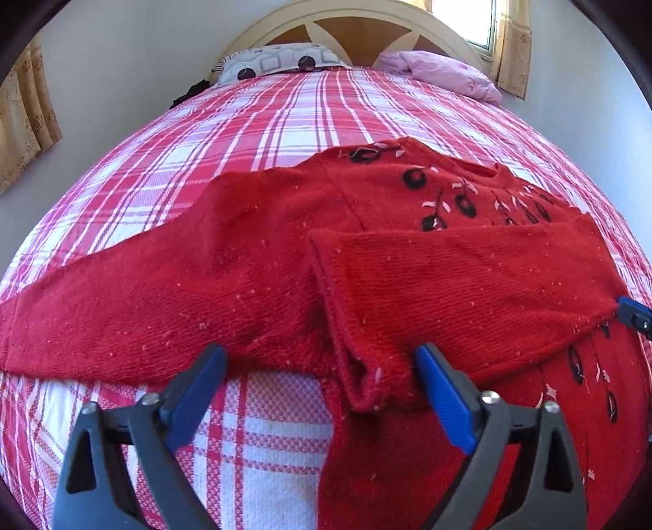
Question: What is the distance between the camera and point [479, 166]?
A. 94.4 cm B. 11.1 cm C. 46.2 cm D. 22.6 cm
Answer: D

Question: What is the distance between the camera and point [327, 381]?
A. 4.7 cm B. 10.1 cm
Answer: B

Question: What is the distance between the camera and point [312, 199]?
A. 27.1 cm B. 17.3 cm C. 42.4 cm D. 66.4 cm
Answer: B

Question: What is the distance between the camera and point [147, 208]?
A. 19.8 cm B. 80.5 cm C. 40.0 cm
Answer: A

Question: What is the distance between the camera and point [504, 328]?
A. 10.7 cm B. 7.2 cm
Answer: A

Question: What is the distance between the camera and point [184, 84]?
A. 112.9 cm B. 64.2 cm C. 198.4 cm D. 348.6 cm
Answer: A

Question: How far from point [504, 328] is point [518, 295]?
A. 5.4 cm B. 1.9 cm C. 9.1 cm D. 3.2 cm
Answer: D

